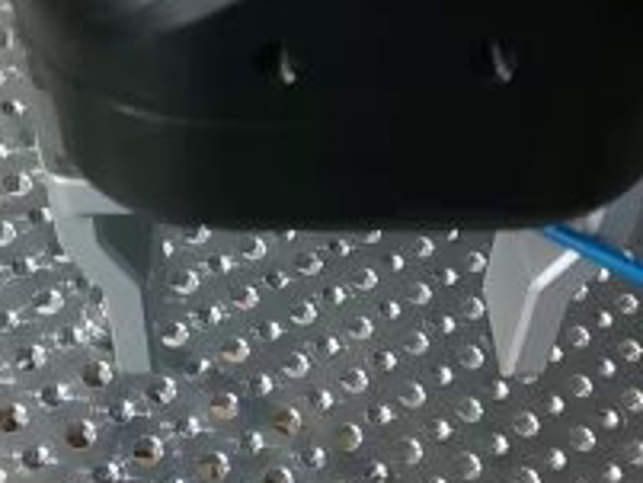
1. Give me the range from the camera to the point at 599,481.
The point at 599,481 sits 32.0 centimetres from the camera.
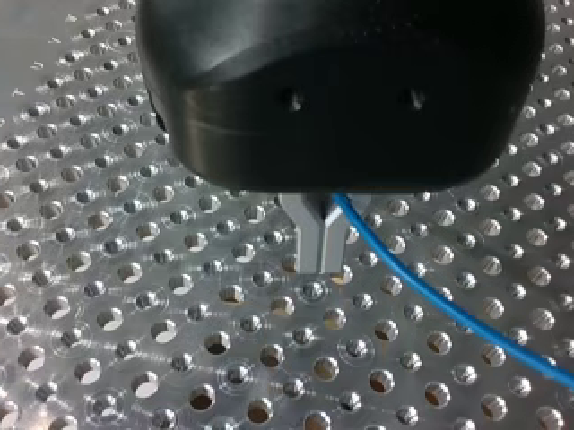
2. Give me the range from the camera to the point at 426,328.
The point at 426,328 sits 20.8 centimetres from the camera.
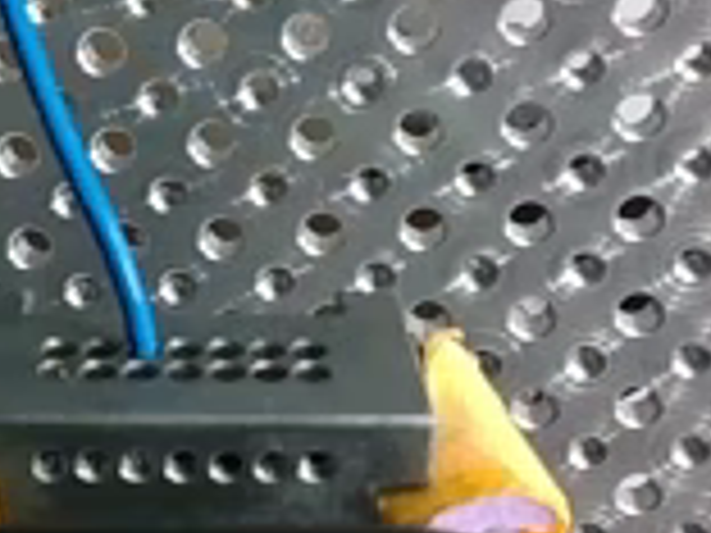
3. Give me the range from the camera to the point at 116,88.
The point at 116,88 sits 26.4 centimetres from the camera.
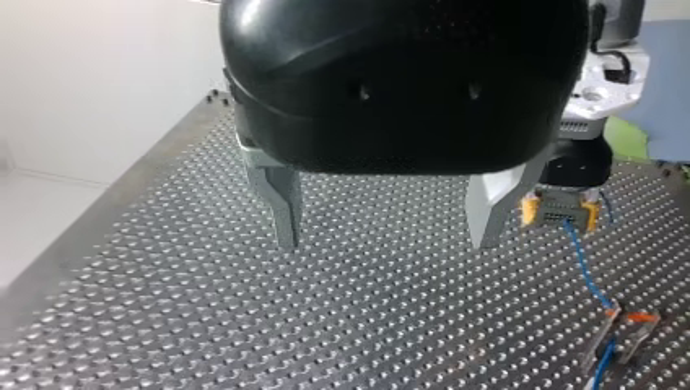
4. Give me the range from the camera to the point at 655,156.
The point at 655,156 sits 84.5 centimetres from the camera.
